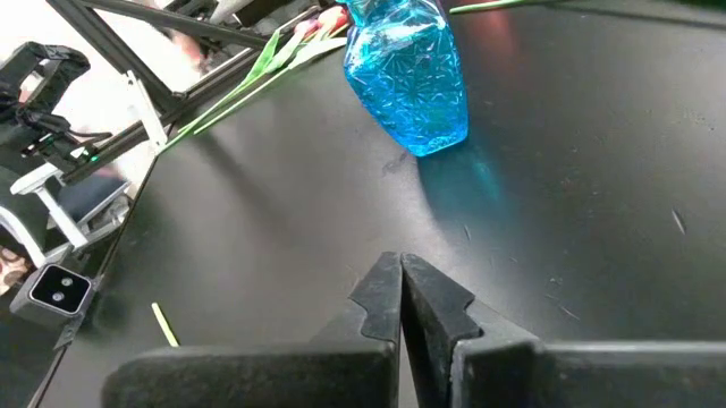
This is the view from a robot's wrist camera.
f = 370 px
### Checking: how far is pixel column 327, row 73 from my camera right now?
approximately 495 millimetres

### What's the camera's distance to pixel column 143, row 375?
approximately 34 millimetres

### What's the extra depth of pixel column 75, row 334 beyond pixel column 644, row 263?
approximately 183 millimetres

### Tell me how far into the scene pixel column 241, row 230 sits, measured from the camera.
approximately 330 millimetres

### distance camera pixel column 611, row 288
approximately 159 millimetres

